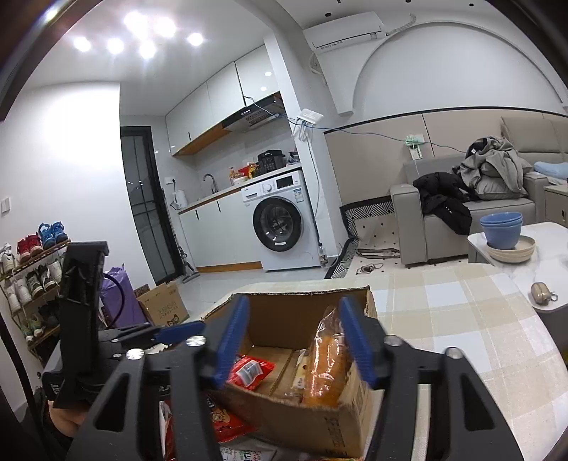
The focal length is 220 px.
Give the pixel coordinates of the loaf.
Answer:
(327,369)

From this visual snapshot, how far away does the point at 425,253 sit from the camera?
1553mm

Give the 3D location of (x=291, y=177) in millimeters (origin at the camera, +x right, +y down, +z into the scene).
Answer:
(-19, -676, 2092)

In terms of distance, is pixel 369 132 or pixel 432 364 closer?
pixel 432 364

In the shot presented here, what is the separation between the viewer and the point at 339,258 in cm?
218.8

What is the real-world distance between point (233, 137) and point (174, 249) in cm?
207.2

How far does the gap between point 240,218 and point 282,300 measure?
251.0cm

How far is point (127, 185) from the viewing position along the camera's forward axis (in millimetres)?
2482

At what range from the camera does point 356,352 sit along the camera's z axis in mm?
86

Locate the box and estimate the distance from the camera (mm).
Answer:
(302, 418), 129 mm

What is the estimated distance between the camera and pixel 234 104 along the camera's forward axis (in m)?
2.42

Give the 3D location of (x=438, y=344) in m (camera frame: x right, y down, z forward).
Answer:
(0.221, 0.152, 0.253)

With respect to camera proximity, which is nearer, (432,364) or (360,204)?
(432,364)

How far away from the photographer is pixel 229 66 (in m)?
2.23

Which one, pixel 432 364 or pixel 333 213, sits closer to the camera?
pixel 432 364

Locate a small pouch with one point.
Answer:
(541, 293)

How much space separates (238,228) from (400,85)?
3.05 m

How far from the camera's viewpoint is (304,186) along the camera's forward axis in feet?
6.84

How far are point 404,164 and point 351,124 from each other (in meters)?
0.90

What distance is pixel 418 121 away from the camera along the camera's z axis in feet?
7.41
